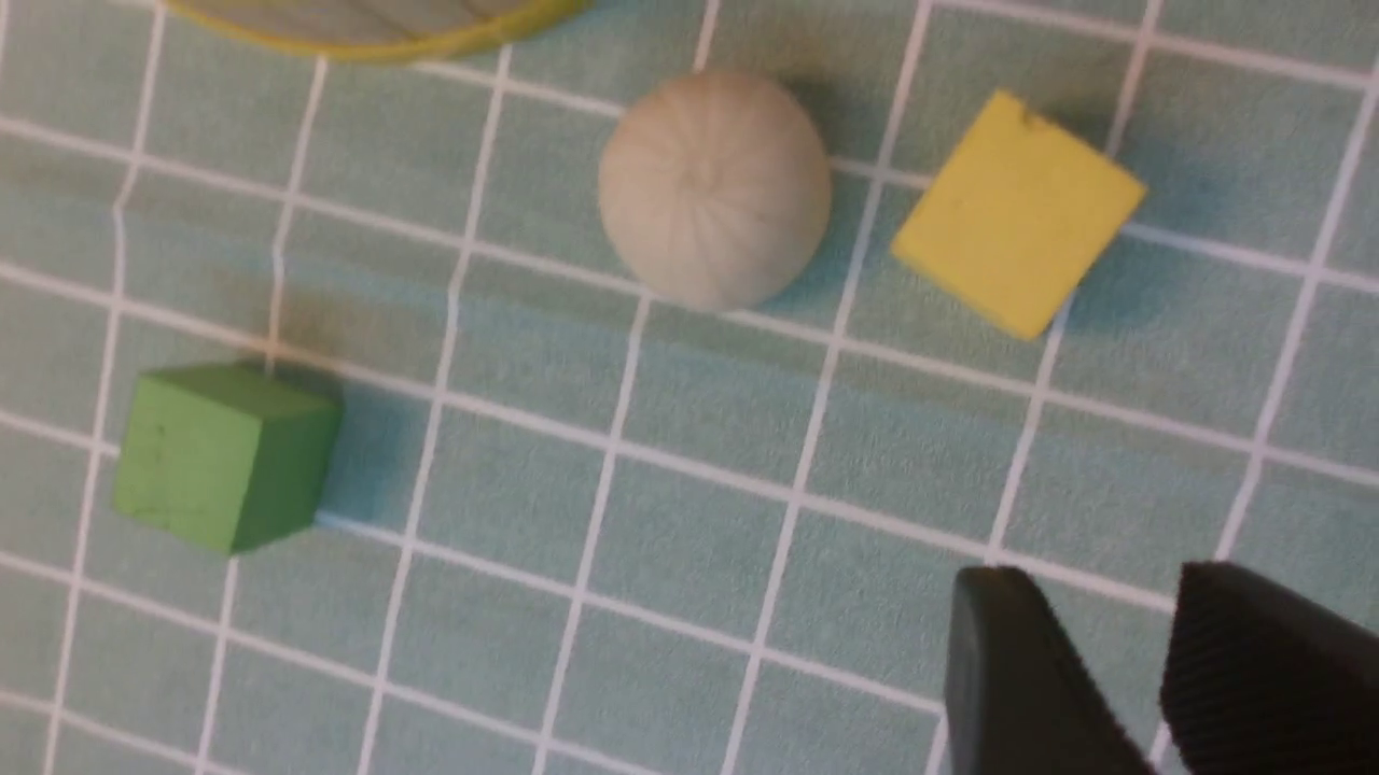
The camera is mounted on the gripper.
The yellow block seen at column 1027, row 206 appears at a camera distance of 0.190 m.
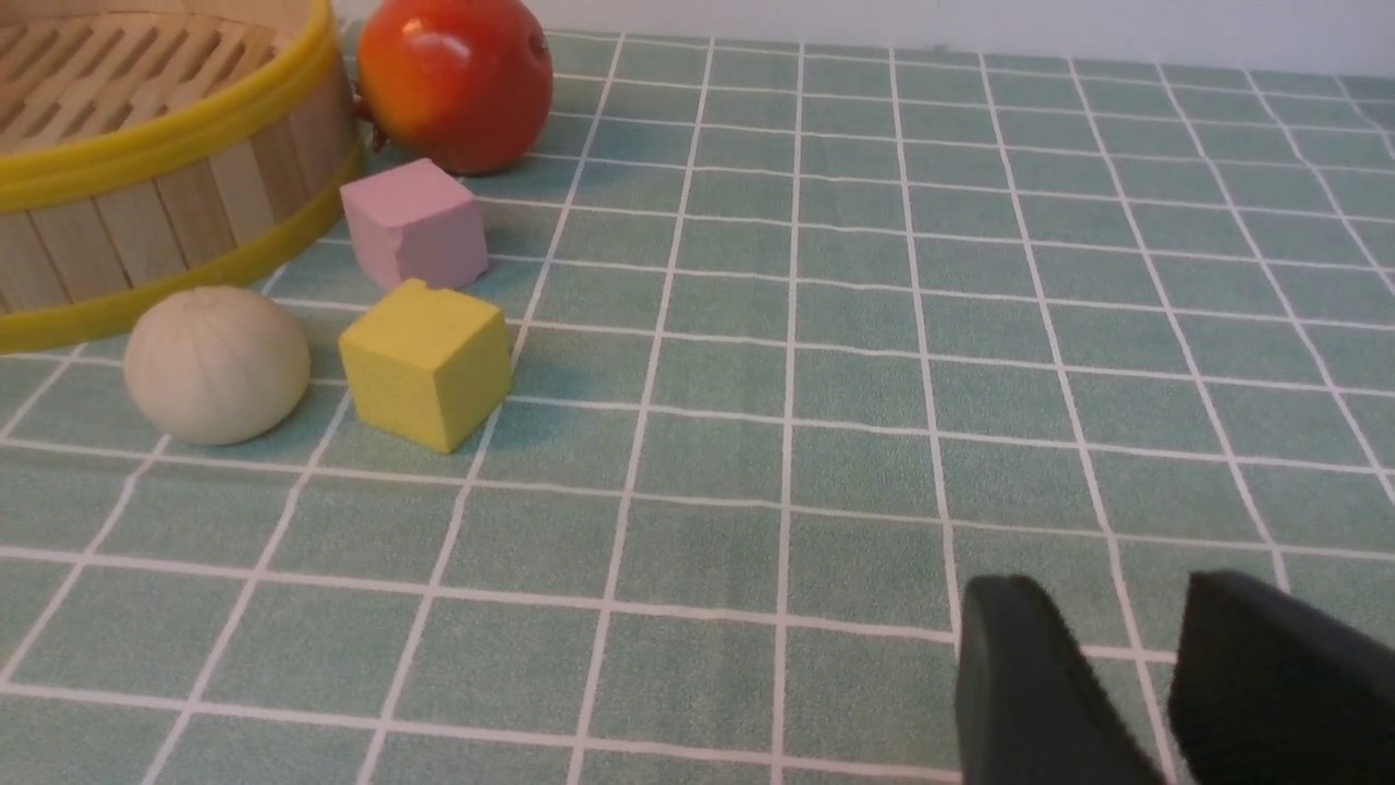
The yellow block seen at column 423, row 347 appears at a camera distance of 0.291 m.
